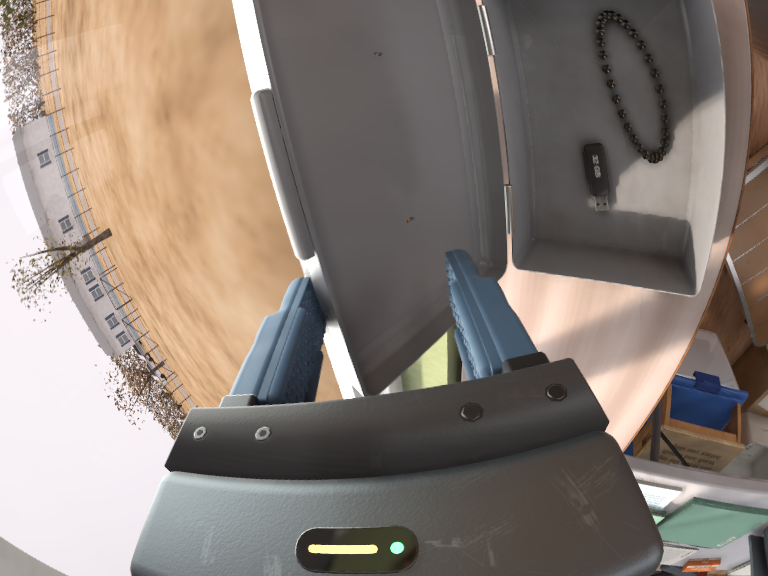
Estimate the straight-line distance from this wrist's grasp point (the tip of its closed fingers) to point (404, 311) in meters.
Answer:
0.068

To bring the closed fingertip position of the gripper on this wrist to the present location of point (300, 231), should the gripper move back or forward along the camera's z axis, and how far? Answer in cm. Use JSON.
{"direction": "back", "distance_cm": 3.2}

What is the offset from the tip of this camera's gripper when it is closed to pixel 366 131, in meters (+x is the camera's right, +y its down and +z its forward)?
(-0.008, -0.084, 0.007)

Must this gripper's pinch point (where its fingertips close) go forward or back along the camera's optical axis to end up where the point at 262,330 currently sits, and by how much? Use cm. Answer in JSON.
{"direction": "back", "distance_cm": 3.9}

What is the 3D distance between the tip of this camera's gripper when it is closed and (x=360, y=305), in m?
0.038

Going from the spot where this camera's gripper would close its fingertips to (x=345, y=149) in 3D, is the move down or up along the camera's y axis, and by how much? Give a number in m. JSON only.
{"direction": "up", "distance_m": 0.071}

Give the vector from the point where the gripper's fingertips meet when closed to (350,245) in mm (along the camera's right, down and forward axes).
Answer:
(-17, -23, 19)

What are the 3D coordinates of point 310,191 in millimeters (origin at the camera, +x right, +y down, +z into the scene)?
(-35, -45, 147)

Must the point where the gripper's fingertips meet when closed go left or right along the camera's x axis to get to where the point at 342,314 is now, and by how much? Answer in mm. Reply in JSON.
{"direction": "left", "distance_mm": 22}

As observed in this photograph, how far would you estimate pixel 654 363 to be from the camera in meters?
0.266

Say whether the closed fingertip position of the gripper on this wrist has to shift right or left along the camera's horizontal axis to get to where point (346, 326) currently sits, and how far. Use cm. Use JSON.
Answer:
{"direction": "left", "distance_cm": 2.0}

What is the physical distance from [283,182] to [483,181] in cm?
17.6

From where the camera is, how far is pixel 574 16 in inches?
6.32

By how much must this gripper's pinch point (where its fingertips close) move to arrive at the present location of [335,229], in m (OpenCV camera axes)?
(-0.024, -0.030, 0.009)

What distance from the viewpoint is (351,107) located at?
15.0 cm

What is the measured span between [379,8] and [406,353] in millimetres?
213

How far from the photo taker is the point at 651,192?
7.85 inches

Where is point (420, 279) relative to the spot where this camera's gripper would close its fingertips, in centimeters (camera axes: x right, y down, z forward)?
(2.6, -0.6, 6.9)

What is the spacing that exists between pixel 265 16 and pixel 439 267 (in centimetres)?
19.3

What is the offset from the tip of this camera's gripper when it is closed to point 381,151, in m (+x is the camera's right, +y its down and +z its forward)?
(-0.001, -0.077, 0.018)
